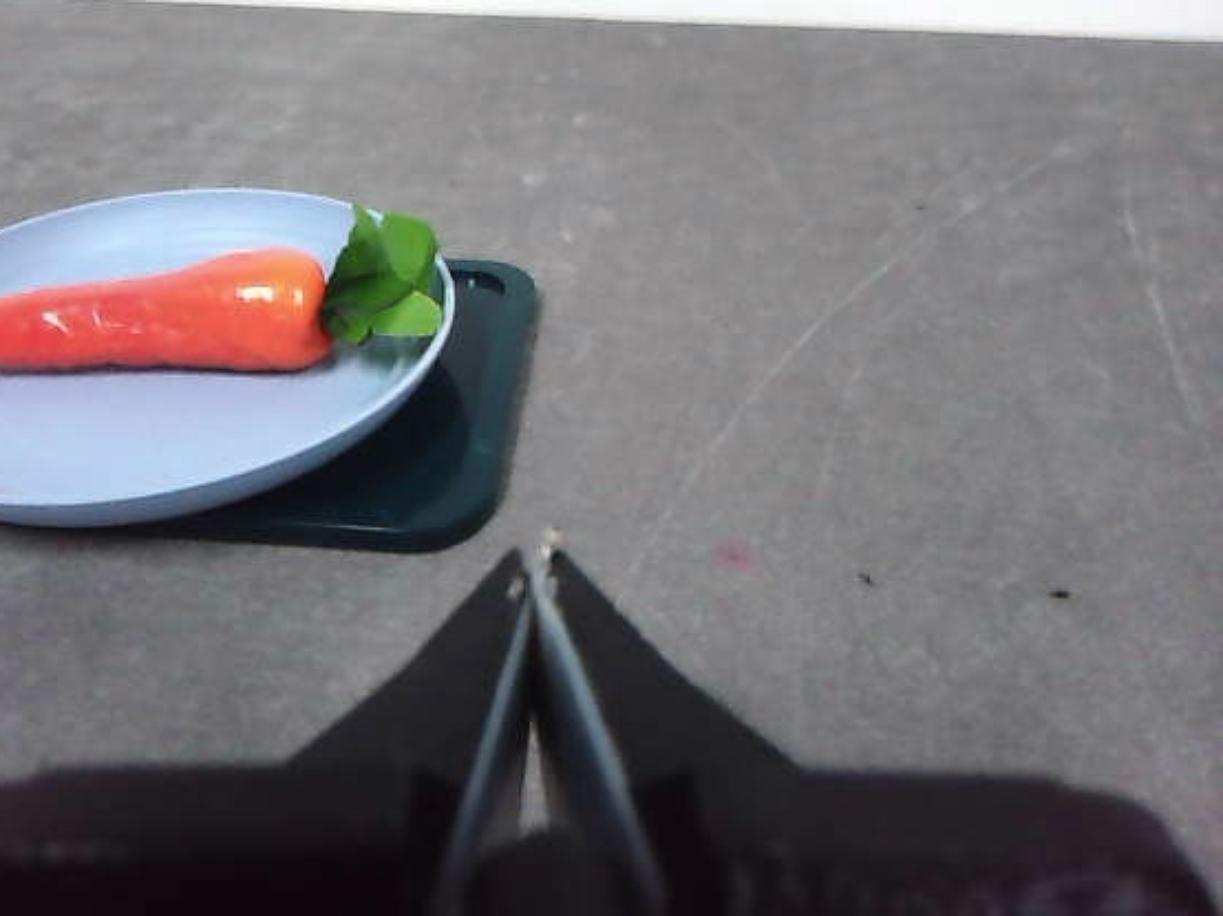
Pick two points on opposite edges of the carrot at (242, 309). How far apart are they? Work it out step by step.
True size ≈ 15.3 cm
Endpoints: (0, 370), (433, 262)
Apparent size = √((433 − 0)² + (370 − 262)²) = 446 px
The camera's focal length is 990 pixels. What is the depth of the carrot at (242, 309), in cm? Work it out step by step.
Distance = focal length × true size ÷ apparent size = 990 × 15.3 ÷ 446 = 34.0 cm
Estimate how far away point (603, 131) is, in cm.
55.5
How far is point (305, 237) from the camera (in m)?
0.40
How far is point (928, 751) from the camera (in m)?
0.24
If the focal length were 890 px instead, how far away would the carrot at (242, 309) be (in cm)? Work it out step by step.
Distance = focal length × true size ÷ apparent size = 890 × 15.3 ÷ 446 = 30.5 cm
